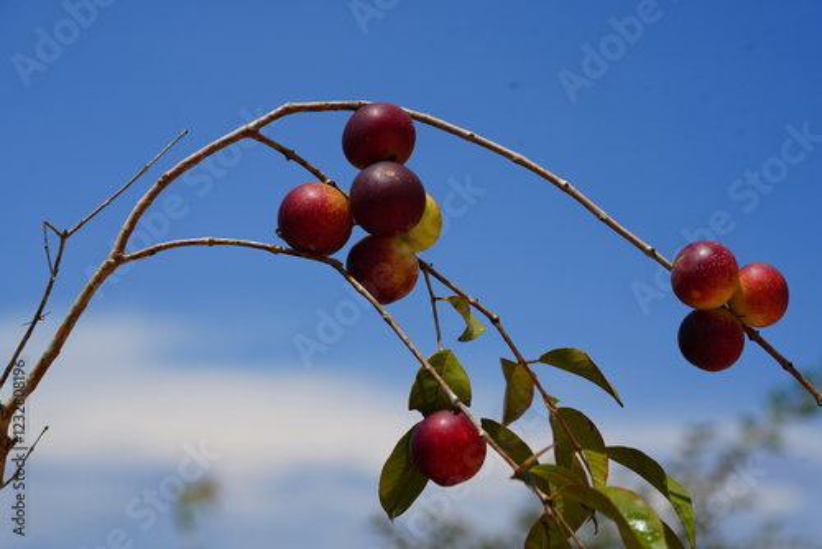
Operator: will need to grip the ripe fruit at pixel (387,199), how wide is it
Robot: 2.5 cm.
Operator: Report the depth value at the thin twig at pixel (518,359).
Robot: 45.5 cm.
